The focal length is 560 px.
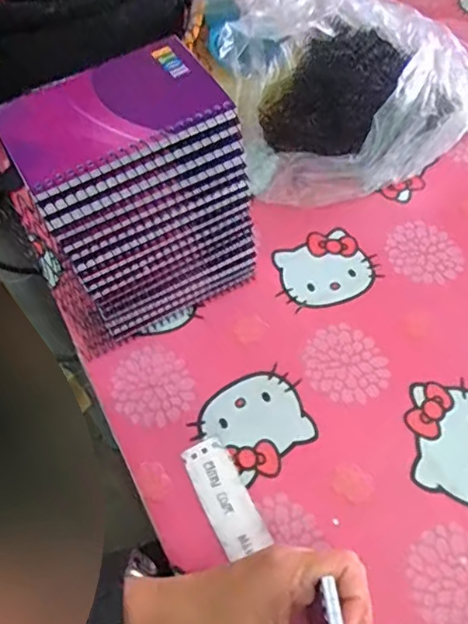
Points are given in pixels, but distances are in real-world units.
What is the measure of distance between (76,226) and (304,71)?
1.079 ft

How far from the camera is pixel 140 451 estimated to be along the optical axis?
0.417 meters

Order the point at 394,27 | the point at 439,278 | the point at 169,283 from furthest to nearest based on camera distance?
the point at 394,27 > the point at 439,278 > the point at 169,283

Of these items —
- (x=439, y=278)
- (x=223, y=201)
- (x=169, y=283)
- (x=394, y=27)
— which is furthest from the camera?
(x=394, y=27)

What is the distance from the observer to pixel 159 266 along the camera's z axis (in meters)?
0.405

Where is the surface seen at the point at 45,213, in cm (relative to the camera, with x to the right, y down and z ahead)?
(-10.7, -5.6, 31.4)

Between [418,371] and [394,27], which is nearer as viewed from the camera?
[418,371]

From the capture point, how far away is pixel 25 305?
2.471 ft

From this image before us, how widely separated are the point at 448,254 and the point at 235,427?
239 mm

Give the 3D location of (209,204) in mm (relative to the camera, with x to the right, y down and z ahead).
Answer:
(-17, -73, 381)

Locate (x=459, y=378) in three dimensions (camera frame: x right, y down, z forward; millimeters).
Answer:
(171, 50, 434)

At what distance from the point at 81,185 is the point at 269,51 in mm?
331

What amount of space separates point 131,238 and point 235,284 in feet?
0.427

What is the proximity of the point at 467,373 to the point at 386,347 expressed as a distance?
6.1 cm

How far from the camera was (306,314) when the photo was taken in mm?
469

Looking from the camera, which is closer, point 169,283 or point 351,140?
point 169,283

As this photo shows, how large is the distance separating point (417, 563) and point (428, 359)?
14.7cm

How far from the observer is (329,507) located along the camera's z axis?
39.3 cm

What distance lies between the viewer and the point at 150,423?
42.6 centimetres

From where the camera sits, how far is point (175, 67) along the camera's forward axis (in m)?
0.343

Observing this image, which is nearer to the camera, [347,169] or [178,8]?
[347,169]

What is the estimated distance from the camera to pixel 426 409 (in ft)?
1.390

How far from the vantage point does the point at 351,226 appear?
0.507 meters
